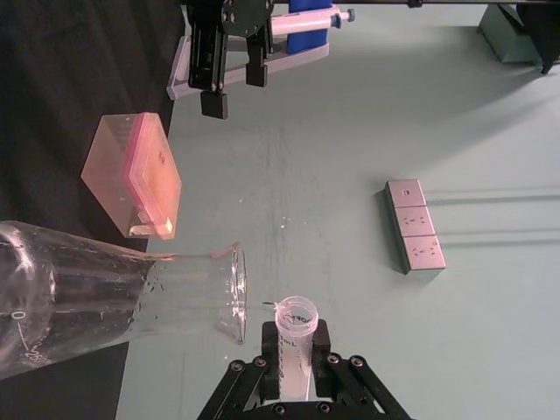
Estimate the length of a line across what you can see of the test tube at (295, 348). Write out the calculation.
Real size ~ 1.4 cm
Edges: (278, 348), (311, 348)
Apparent size = 311 - 278 = 33 px
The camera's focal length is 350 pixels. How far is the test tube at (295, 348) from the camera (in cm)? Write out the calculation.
Distance = focal length * real size / apparent size = 350 * 1.4 / 33 = 14.8 cm
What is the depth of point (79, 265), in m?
0.140
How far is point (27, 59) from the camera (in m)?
0.240
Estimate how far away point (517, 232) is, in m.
0.888
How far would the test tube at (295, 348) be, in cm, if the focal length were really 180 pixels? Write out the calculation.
Distance = focal length * real size / apparent size = 180 * 1.4 / 33 = 7.6 cm
